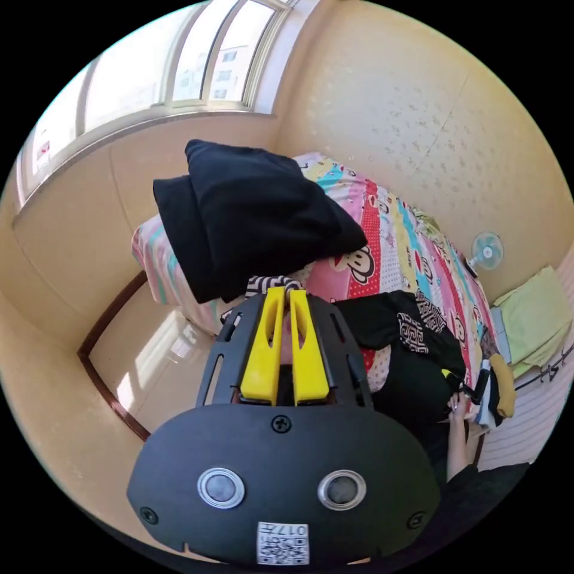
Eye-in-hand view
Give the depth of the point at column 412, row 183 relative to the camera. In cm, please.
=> 109.3
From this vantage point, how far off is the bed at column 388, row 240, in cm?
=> 69.7
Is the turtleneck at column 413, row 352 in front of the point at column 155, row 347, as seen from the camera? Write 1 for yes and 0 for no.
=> 1
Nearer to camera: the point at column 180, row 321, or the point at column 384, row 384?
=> point at column 384, row 384
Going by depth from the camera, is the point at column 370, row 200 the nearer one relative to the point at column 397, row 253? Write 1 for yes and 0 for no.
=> 0
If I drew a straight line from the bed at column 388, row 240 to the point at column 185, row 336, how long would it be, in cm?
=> 120.8
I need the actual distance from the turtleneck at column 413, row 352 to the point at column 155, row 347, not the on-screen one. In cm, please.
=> 121.7
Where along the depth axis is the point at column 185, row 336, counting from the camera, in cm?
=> 86.2
